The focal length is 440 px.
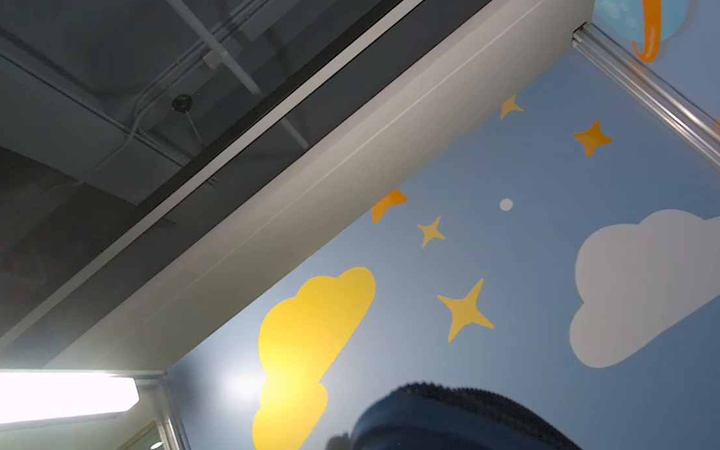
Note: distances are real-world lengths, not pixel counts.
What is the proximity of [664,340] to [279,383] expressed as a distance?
0.626m

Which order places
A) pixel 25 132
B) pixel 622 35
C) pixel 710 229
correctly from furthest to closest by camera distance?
pixel 25 132 → pixel 622 35 → pixel 710 229

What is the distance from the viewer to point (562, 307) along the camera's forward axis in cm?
71.7

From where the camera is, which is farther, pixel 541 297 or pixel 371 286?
pixel 371 286

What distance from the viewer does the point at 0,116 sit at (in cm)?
184.7

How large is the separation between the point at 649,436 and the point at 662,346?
11.9 cm

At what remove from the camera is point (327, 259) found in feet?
2.840

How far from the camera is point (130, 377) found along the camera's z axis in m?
0.807

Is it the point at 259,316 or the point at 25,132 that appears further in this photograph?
the point at 25,132

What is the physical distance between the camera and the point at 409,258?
81.6 centimetres

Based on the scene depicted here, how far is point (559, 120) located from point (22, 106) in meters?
2.163

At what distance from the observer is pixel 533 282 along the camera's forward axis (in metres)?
0.740

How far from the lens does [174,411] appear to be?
873mm

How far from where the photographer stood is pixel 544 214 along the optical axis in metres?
0.763

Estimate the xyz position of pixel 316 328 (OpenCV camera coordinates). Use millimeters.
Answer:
(-81, 179, 834)

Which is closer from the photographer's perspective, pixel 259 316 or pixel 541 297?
pixel 541 297

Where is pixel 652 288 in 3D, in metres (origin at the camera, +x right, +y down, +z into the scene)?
(0.444, 0.088, 0.686)

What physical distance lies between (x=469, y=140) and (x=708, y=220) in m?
0.384

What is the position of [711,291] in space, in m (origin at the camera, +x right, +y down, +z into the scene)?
(0.512, 0.089, 0.662)

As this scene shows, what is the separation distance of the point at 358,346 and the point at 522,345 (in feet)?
0.902

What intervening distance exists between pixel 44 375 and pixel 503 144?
2.740 feet

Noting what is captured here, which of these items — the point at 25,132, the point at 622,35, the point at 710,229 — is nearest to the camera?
the point at 710,229

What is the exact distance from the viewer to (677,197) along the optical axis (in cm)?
70.7
